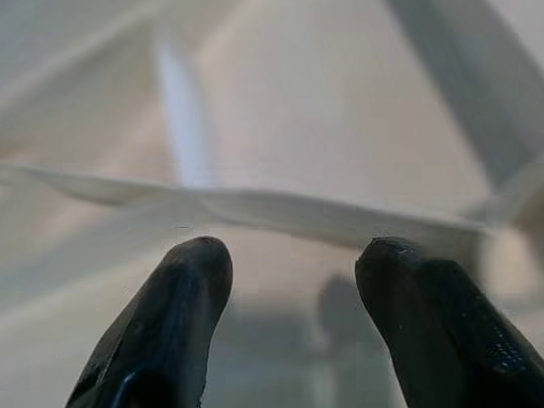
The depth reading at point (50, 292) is sixteen centimetres.
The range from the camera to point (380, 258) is nine centimetres.
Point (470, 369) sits six centimetres from the camera.
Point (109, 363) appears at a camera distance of six centimetres.
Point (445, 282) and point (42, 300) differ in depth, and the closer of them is point (445, 282).
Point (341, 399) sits eleven centimetres from the camera.
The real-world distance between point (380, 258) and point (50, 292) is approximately thirteen centimetres.
